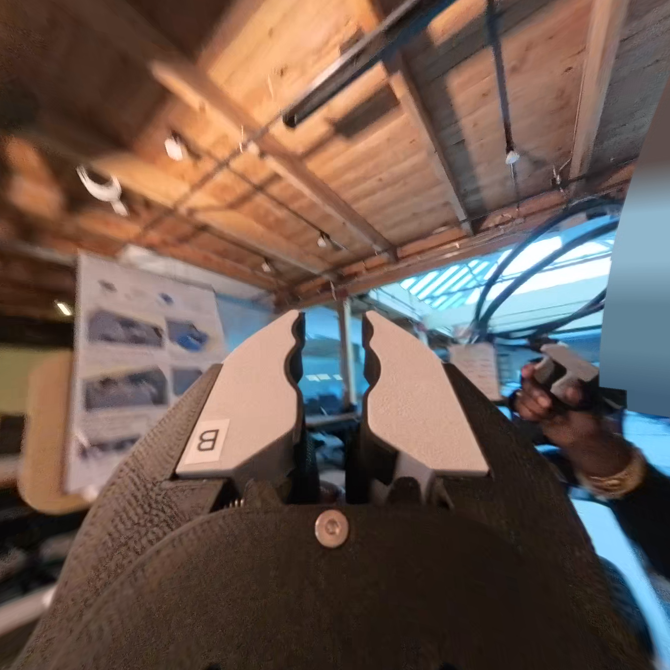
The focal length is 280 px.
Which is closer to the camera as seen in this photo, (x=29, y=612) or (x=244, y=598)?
(x=244, y=598)

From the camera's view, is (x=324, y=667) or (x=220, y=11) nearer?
(x=324, y=667)

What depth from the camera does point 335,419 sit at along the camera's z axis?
9.458 feet

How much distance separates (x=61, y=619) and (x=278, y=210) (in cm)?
420.6

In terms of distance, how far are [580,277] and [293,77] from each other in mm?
4981

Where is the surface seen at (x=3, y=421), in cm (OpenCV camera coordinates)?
(-198.5, 51.7, 168.4)

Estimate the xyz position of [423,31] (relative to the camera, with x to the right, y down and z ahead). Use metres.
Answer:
(0.624, -2.142, 1.984)

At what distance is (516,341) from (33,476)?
5.143 feet

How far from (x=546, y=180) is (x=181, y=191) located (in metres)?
4.409

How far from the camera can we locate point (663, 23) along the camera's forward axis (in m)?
2.021

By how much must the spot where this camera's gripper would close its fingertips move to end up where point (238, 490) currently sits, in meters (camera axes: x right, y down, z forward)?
(-0.021, 0.045, -0.080)

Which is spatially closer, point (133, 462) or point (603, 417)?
point (133, 462)

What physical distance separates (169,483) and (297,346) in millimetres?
54

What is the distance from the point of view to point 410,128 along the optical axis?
272.0cm

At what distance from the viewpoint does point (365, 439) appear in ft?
0.240

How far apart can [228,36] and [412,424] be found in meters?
2.900

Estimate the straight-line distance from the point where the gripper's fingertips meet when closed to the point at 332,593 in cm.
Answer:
11.2

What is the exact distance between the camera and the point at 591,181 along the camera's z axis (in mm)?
3320

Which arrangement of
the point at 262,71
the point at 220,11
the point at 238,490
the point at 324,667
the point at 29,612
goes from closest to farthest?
the point at 324,667
the point at 238,490
the point at 29,612
the point at 220,11
the point at 262,71

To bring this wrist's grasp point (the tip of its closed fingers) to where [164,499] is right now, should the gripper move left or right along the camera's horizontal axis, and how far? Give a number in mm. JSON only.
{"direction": "left", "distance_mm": 34}

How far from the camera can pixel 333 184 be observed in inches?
133.37

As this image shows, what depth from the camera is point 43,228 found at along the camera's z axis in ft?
12.506

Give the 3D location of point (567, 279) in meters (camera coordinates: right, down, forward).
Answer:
(3.792, -0.907, 4.583)

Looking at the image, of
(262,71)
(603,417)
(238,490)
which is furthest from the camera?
(262,71)

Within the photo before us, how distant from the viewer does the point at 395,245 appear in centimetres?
485.0

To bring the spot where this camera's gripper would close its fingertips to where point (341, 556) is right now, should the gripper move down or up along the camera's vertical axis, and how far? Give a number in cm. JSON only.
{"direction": "down", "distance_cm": 4.6}

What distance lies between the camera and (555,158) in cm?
318.4
